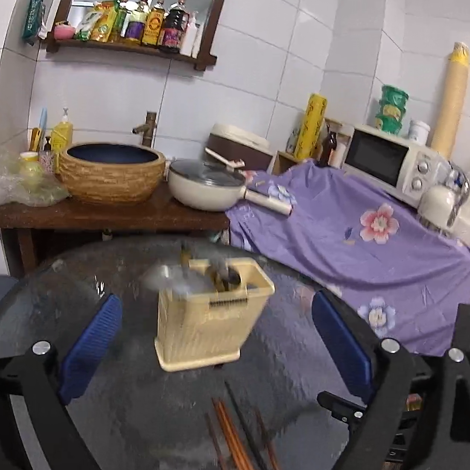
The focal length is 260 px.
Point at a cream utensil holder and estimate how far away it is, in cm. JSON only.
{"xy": [200, 330], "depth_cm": 32.4}
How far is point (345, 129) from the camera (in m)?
1.165
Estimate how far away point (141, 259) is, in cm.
59.8
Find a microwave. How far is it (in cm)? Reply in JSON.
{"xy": [397, 164], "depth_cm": 88.9}
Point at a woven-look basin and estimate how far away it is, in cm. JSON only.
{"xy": [98, 172], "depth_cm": 69.6}
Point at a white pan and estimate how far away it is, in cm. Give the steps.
Pixel: (202, 185)
Opposite edges: (167, 178), (289, 204)
Apparent size = sqrt((289 - 167)^2 + (204 - 178)^2) = 125 px
Physical size ≈ 44.3 cm
Distance from the camera = focal length * physical size / apparent size = 260 * 44.3 / 125 = 92.1 cm
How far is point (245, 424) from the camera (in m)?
0.284
